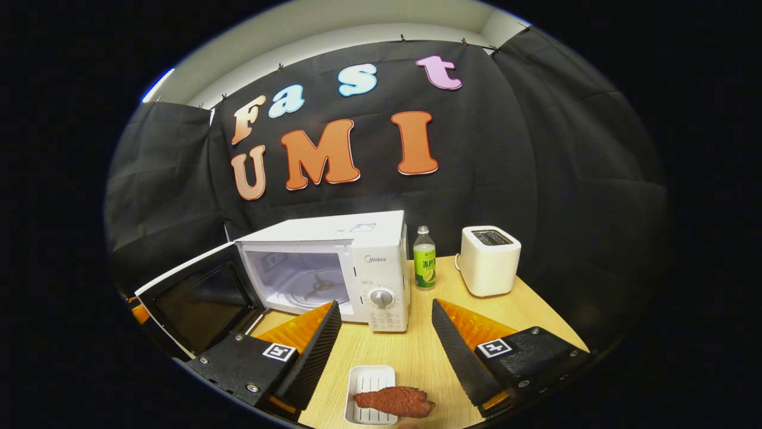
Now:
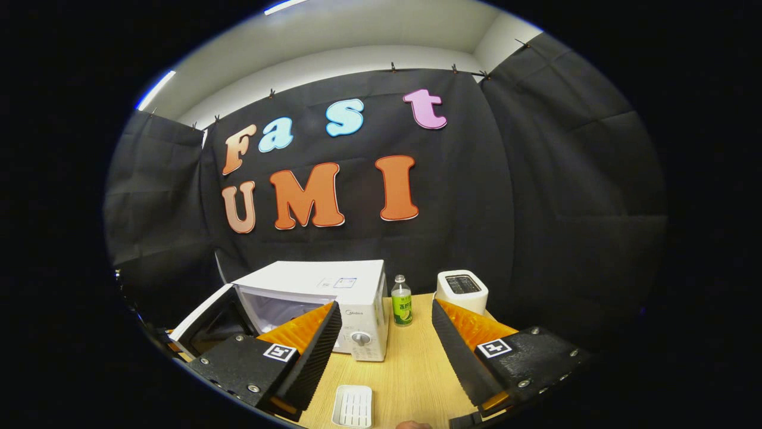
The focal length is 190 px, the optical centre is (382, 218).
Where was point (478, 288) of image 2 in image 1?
[509, 242]
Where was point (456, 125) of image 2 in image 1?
[471, 88]
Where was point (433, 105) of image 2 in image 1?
[447, 69]
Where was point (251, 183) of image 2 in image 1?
[261, 147]
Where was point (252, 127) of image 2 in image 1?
[261, 98]
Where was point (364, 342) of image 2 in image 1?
[385, 303]
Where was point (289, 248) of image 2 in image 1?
[300, 209]
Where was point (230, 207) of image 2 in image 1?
[240, 175]
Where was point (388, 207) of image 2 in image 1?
[406, 160]
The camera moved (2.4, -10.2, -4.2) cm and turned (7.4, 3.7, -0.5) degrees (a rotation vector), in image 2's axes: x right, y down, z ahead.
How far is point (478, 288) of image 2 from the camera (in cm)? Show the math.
Match in image 1: (509, 242)
Lens distortion: too large to triangulate
Depth by eye ≈ 44.5 cm
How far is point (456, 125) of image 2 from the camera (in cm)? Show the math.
Match in image 1: (471, 88)
Lens distortion: too large to triangulate
Depth by eye ≈ 75.7 cm
